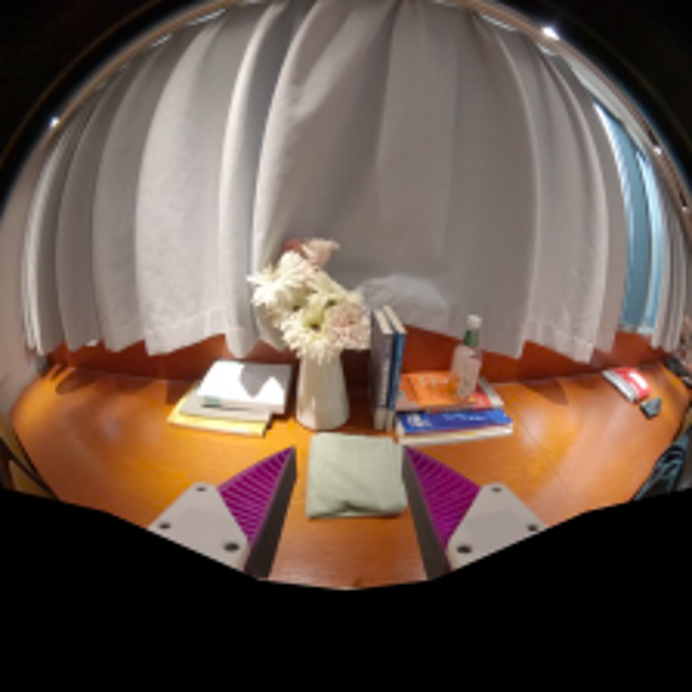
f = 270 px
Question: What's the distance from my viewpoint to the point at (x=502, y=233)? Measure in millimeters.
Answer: 492 mm or so.

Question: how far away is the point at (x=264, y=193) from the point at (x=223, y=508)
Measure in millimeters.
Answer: That's roughly 475 mm.

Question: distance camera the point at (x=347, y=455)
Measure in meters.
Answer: Roughly 0.507 m.

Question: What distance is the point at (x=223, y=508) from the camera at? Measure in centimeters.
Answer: The camera is 8.2 cm from the point at (x=223, y=508).

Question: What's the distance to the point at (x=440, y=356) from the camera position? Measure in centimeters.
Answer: The camera is 72.1 cm from the point at (x=440, y=356).

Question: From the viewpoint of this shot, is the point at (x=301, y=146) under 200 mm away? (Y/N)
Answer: N

